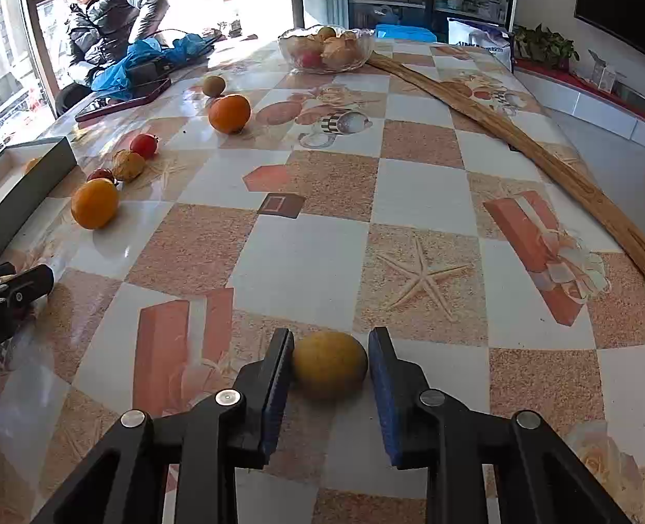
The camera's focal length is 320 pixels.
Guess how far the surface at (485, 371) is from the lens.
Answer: About 116 mm.
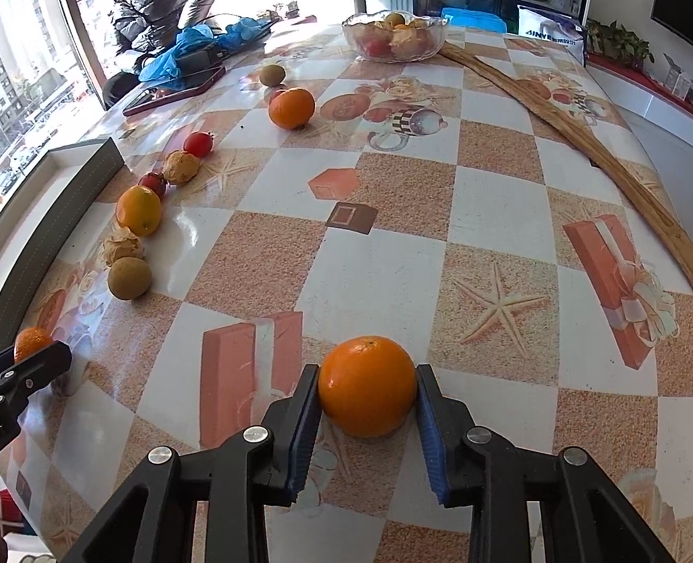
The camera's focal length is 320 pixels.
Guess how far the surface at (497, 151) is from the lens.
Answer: About 195 mm.
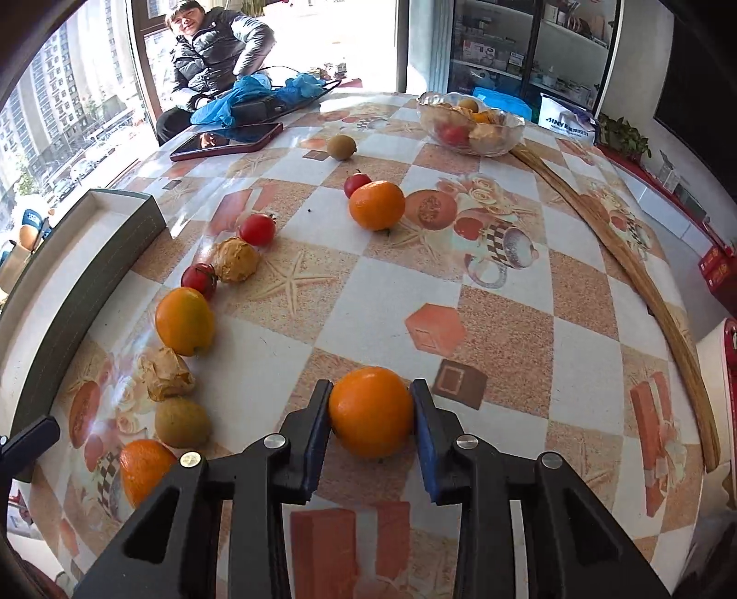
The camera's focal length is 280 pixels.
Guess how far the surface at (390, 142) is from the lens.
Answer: About 265 mm.
